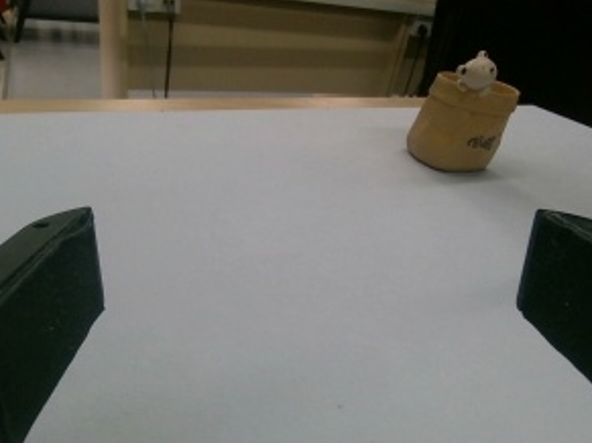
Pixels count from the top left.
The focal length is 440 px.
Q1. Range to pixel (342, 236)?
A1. 29.9 cm.

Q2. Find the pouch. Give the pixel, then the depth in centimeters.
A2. (456, 129), 40.7 cm

